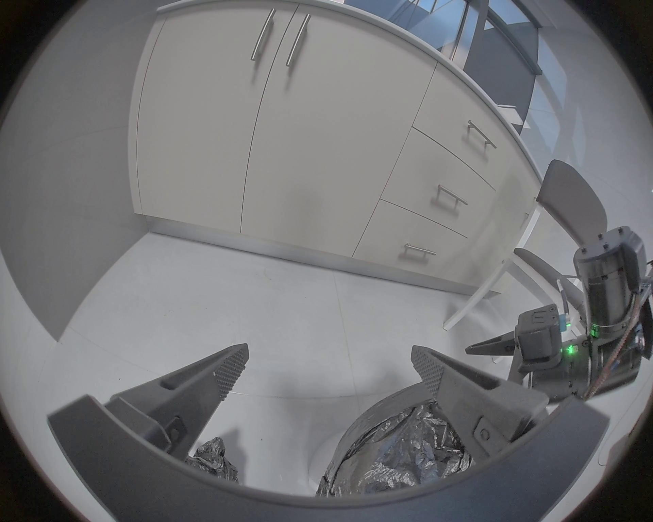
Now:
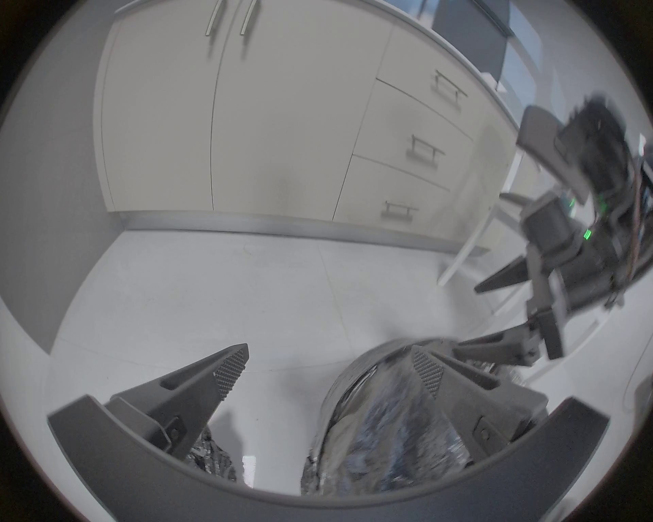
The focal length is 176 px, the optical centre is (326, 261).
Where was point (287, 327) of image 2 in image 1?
[298, 357]
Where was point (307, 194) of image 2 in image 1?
[332, 230]
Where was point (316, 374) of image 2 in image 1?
[320, 404]
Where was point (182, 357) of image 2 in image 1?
hidden
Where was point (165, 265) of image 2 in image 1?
[186, 277]
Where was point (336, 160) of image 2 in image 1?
[363, 202]
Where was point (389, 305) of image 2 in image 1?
[395, 345]
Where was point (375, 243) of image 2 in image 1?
[389, 280]
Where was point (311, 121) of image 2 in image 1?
[345, 162]
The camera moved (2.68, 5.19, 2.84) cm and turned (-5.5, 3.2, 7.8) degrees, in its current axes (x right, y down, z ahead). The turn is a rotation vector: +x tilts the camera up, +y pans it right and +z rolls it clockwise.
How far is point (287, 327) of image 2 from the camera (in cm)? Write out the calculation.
In image 1: (298, 357)
Lens distortion: too large to triangulate
Depth: about 37.4 cm
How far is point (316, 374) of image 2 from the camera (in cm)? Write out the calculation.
In image 1: (320, 404)
Lens distortion: too large to triangulate
Depth: about 30.9 cm
